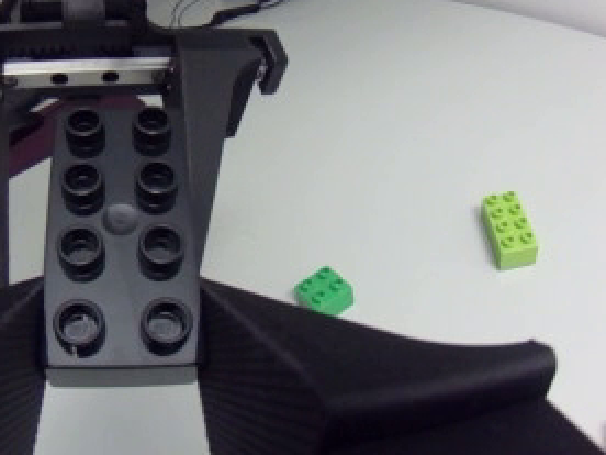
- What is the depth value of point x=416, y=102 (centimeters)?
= 56.3
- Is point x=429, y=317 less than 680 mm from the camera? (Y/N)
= Y.
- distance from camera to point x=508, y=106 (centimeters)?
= 51.3
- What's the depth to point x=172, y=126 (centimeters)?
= 11.2
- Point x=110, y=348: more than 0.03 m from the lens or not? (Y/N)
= Y.
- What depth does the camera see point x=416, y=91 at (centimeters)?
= 58.3
